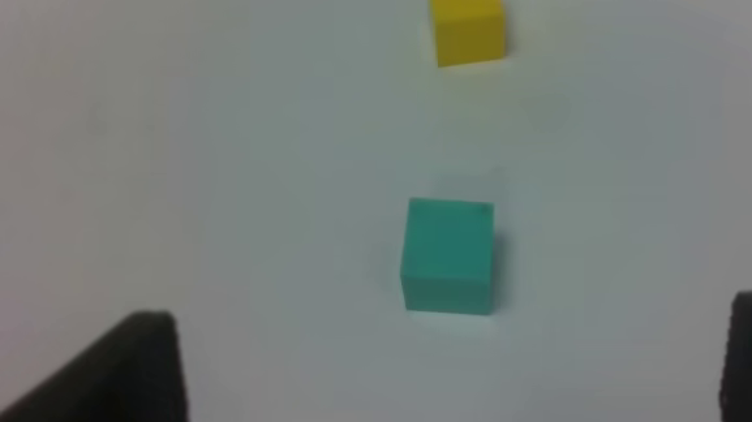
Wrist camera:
Which way should the end effector shift to line up with the green cube located at column 448, row 253, left or right?
right
How far ahead of the fingertips is the green cube located at column 448, row 253, measured along the gripper's pointing direction, in m? Number only.
0.212
